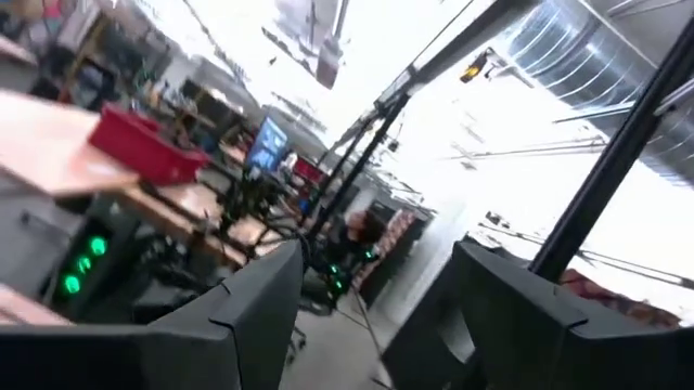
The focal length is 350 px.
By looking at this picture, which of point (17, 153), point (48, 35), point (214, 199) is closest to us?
point (17, 153)

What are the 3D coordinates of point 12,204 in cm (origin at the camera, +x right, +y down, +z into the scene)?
(-235.5, 4.4, 242.7)

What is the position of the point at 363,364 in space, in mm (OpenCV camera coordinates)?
(137, 1611, 3378)

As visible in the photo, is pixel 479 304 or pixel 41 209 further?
pixel 41 209

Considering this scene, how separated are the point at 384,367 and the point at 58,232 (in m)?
3.014

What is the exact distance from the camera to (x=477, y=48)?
1.872 metres

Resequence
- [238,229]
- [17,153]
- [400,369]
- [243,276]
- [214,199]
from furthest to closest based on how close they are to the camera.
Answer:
[400,369] > [214,199] > [238,229] > [17,153] > [243,276]

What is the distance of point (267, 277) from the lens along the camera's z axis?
77 millimetres

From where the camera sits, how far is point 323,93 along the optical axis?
495.7 cm

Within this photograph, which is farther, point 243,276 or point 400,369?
point 400,369

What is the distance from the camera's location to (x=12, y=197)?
8.224ft

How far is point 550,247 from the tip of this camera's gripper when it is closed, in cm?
48.6

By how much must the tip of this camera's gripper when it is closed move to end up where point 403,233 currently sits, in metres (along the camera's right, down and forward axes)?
(0.783, 0.500, 5.025)

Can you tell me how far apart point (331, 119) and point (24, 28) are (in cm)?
368.4

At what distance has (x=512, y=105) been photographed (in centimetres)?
346.6

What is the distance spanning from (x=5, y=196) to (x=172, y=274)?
4.692 ft

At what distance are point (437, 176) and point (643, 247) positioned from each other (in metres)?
2.553

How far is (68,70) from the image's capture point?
4193 millimetres

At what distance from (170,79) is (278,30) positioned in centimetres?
158.9

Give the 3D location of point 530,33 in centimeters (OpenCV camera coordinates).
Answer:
(106.3, -96.8, 203.9)

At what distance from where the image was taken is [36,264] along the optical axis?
203.5cm

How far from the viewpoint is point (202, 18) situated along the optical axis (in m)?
4.622

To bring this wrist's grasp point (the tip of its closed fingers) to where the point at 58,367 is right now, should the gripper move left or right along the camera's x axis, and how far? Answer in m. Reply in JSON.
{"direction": "left", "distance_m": 0.039}

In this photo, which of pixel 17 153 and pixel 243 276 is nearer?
pixel 243 276

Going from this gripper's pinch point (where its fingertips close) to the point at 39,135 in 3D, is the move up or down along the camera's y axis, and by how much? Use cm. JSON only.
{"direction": "up", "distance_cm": 26.6}

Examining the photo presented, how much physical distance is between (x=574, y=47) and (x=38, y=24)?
540.4 centimetres

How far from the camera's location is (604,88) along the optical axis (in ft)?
6.912
